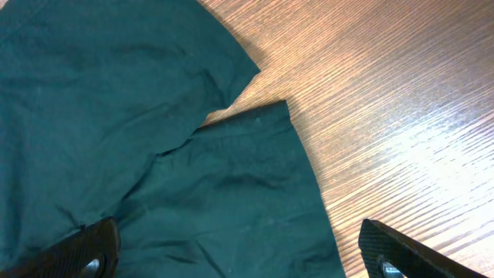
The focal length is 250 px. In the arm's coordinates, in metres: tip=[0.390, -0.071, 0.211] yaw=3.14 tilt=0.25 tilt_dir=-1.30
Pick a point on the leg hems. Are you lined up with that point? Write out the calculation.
Leg hems: at (270, 117)
Going straight down, the gripper lands at: (258, 134)
Offset right in the image ≈ 0.015 m
Offset up in the image ≈ 0.021 m
Image right, in the arm's axes = (cos(yaw), sin(yaw)) = (cos(3.14), sin(3.14)) = (-1.000, 0.002)
Image up, in the arm's axes = (-sin(yaw), cos(yaw)) = (-0.002, -1.000)
Move = offset right × image right + offset up × image up = 0.015 × (-1.000, 0.002) + 0.021 × (-0.002, -1.000) = (-0.015, -0.021) m
Goal = tip + move = (0.390, -0.071) + (-0.015, -0.021) = (0.375, -0.092) m
Length of the move = √((-0.015)² + (-0.021)²) = 0.026 m
Lined up (within 0.02 m)? 0.026 ≥ 0.02, so no
